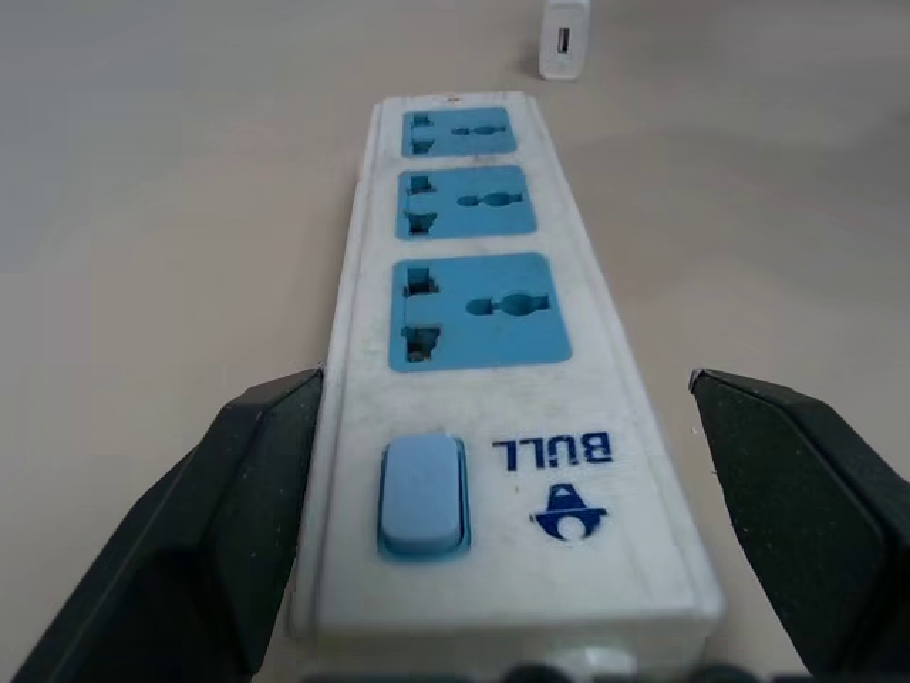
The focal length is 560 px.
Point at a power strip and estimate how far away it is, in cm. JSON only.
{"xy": [498, 520], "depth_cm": 7.9}
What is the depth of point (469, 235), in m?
0.13
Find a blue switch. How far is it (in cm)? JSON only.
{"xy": [421, 487], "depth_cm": 7.9}
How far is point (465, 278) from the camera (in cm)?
11.6
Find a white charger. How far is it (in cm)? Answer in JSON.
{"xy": [563, 29], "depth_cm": 25.2}
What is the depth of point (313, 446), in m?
0.10
